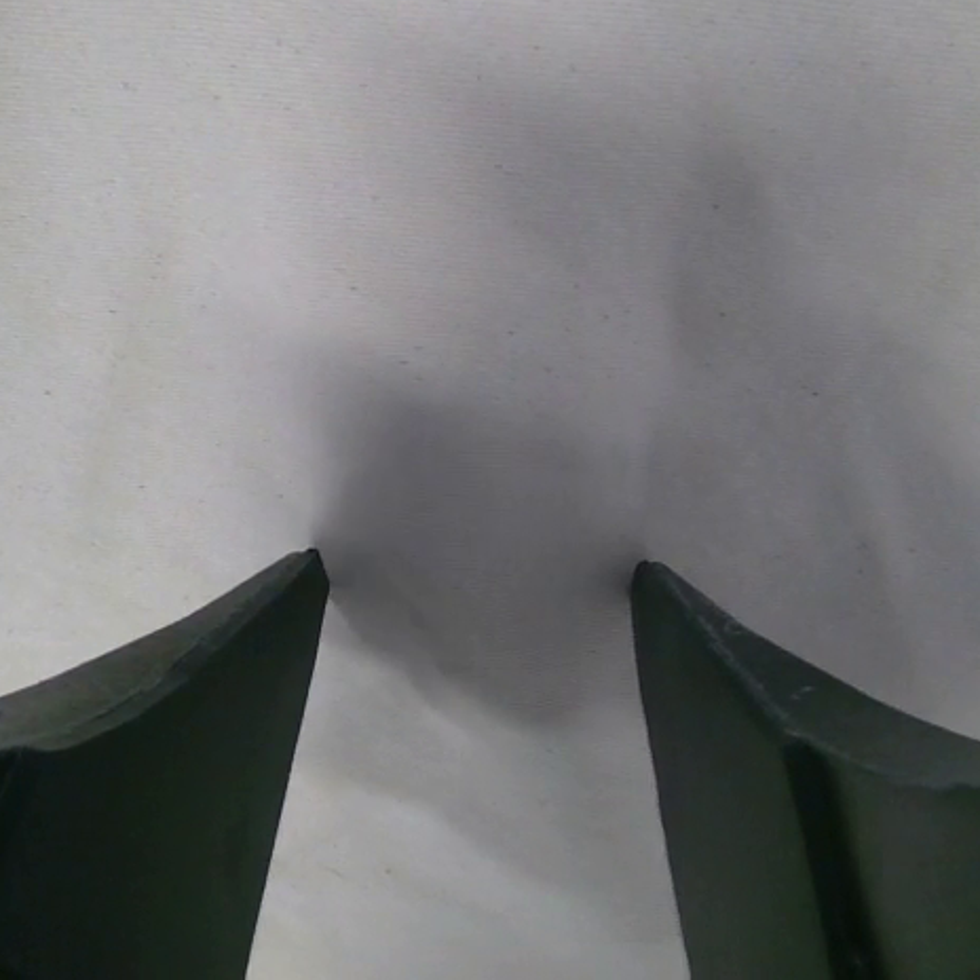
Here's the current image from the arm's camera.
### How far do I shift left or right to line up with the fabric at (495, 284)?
right by 0.4 cm

